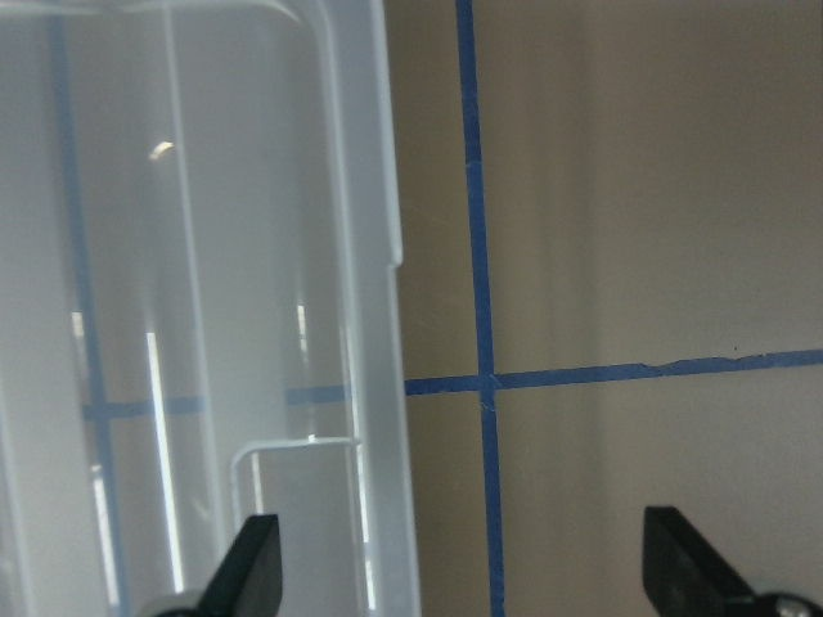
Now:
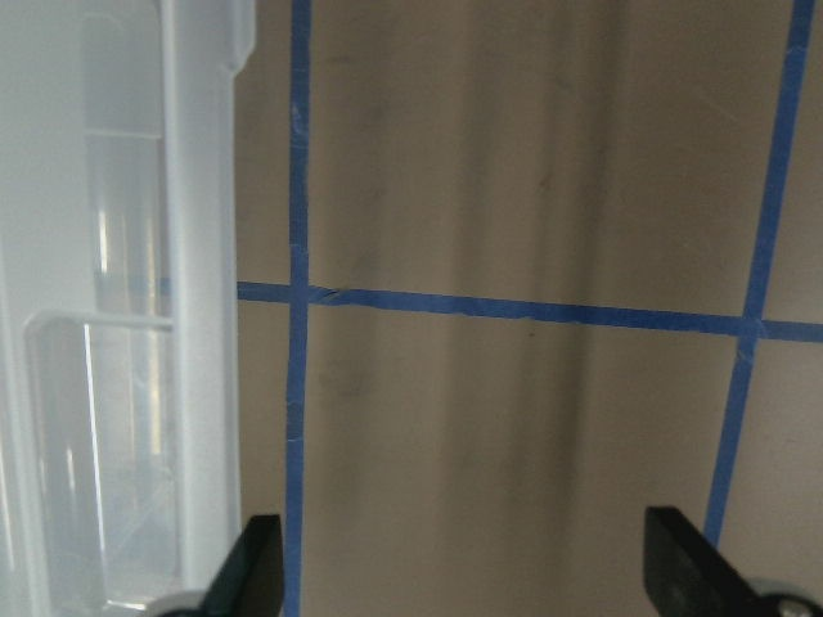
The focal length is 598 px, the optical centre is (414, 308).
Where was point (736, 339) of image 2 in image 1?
[478, 393]
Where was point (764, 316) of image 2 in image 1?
[495, 371]
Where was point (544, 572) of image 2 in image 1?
out of view
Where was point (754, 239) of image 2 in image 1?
[474, 312]
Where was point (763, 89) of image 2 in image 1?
[456, 197]
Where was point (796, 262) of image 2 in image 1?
[511, 325]
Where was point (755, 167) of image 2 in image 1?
[463, 256]
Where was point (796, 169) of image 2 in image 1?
[494, 253]
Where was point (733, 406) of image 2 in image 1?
[488, 449]
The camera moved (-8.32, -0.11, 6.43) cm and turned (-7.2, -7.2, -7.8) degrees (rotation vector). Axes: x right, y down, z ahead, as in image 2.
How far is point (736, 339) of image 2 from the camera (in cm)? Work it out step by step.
Same point in image 1: (478, 393)
Lens distortion: small
Corrected for the turn = (478, 393) rotated by (7.2, 7.2, 7.8) degrees = (547, 331)
Parallax in x = 547 − 736 = -189 px
Pixels from centre = 547 − 414 = 133 px
Depth = (focal length × move right − pixels from centre × move ahead) / parallax = (598 × (-8.32) − 133 × 6.43) / (-189) = (-4975.36 − 855.19) / (-189) = -5830.55 / (-189) = 30.8 cm
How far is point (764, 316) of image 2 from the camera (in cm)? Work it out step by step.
Same point in image 1: (495, 371)
Lens distortion: small
Corrected for the turn = (495, 371) rotated by (7.2, 7.2, 7.8) degrees = (568, 312)
Parallax in x = 568 − 764 = -196 px
Pixels from centre = 568 − 414 = 154 px
Depth = (focal length × move right − pixels from centre × move ahead) / parallax = (598 × (-8.32) − 154 × 6.43) / (-196) = (-4975.36 − 990.22) / (-196) = -5965.58 / (-196) = 30.4 cm
